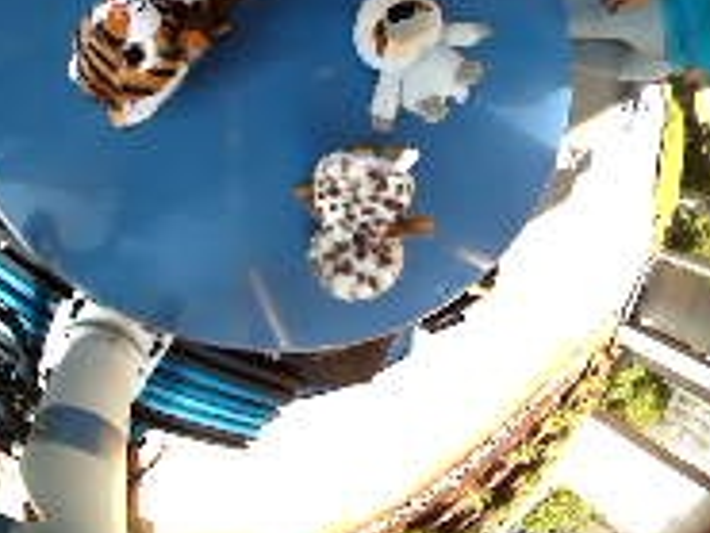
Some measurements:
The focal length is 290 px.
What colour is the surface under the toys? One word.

Blue

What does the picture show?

Three soft toys, one striped, one mostly white and one spotted, lie on a rounded, shiny surface, with bright ground and some greenery beyond it.

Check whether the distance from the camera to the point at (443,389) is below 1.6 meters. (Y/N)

N

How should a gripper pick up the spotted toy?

Close gently around the middle of its soft body and lift it without squeezing hard.

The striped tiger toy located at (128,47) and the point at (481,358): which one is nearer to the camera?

the striped tiger toy located at (128,47)

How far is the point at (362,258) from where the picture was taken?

0.27 meters

